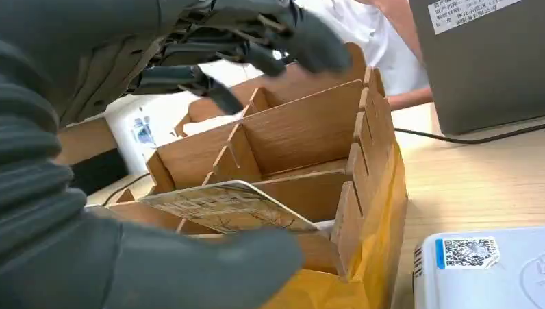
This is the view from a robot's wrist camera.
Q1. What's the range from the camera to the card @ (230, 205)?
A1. 0.106 m

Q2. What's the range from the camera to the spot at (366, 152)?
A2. 0.155 m

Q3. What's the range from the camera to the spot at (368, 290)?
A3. 0.124 m

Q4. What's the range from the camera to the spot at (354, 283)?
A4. 0.119 m

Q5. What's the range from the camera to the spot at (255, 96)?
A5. 0.251 m

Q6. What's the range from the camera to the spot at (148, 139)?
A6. 1.014 m

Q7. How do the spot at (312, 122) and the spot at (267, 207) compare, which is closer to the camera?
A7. The spot at (267, 207)

